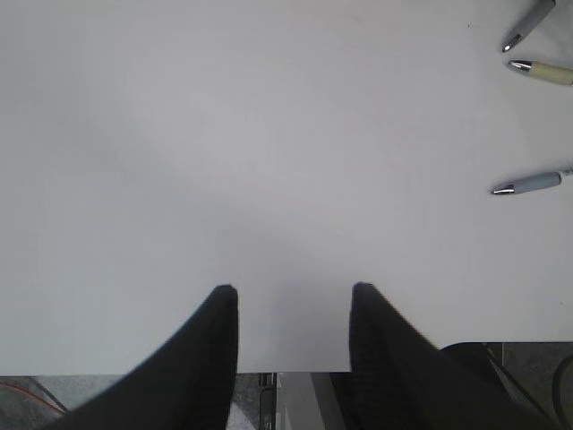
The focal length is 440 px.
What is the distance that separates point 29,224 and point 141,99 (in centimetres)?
13.0

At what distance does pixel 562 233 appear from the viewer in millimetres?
374

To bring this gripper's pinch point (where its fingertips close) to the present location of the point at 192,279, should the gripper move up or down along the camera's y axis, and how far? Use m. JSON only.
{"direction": "down", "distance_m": 0.031}

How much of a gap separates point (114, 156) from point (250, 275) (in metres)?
0.14

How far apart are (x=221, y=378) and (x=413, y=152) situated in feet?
0.98

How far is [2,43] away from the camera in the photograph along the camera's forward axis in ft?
1.10

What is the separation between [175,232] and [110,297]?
0.240 feet

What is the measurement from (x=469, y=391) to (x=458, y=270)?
321 mm

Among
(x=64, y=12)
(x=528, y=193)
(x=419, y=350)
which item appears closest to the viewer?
(x=419, y=350)

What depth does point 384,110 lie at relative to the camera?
357 mm

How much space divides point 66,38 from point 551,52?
15.17 inches

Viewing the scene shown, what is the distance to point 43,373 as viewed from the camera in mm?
355

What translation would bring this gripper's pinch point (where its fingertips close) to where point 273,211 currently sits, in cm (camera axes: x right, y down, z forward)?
(-1.3, -2.3, 23.6)

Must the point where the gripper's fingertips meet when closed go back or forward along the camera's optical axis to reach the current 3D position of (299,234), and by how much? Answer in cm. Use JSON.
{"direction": "forward", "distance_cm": 23.9}

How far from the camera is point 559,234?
1.225ft

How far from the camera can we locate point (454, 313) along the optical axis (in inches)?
14.63

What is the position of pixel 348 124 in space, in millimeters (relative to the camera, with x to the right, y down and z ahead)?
(50, -62, 356)

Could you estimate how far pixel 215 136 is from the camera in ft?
1.15

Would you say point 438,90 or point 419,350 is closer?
point 419,350

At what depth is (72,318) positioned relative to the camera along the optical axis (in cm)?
35.2

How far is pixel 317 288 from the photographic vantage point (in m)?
0.36

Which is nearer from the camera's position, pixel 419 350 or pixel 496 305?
pixel 419 350

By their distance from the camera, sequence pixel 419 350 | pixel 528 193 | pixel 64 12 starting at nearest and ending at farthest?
pixel 419 350 → pixel 64 12 → pixel 528 193

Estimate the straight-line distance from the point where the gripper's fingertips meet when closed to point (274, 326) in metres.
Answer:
0.25

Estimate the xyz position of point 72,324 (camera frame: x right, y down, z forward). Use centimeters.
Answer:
(-17.0, 9.8, 35.3)

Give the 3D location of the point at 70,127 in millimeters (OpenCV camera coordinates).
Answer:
(-167, -57, 343)
